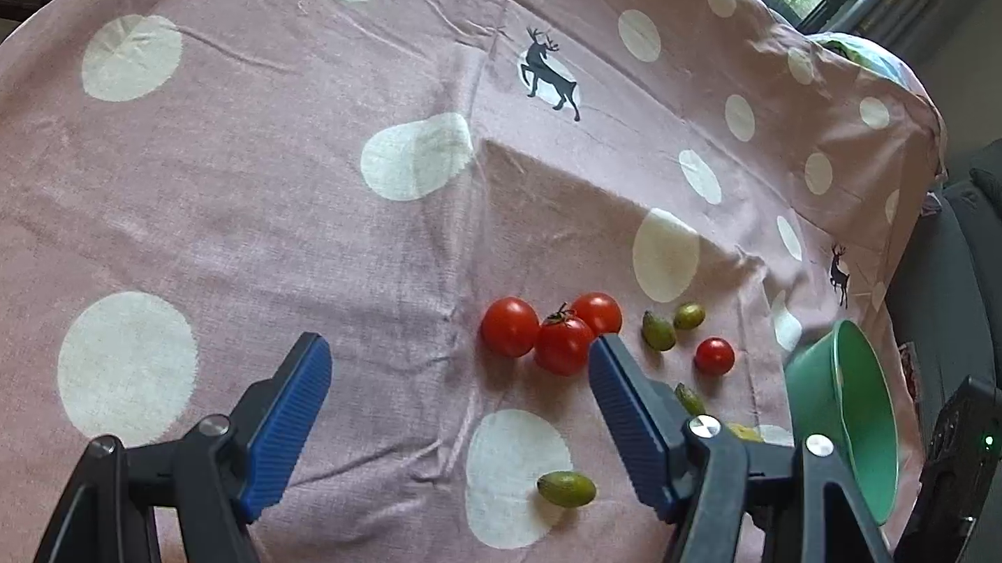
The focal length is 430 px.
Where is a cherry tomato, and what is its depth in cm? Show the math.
Location: (507, 328)
Opposite edges: (499, 354), (521, 299)
Apparent size = √((521 − 499)² + (354 − 299)²) = 59 px
Actual size ≈ 2.8 cm
Depth = focal length × actual size / apparent size = 430 × 2.8 / 59 = 20.4 cm
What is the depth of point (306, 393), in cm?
9.5
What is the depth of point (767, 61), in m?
0.48
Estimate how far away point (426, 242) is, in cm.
19.2
